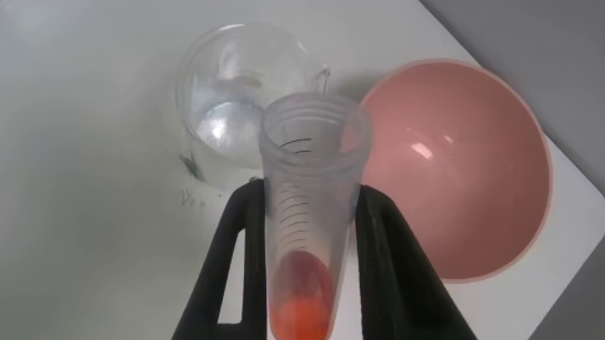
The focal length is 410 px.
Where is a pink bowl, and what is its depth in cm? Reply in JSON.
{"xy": [459, 157], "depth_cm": 31.7}
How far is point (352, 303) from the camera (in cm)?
31.9
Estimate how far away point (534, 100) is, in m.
0.348
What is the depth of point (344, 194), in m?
0.114
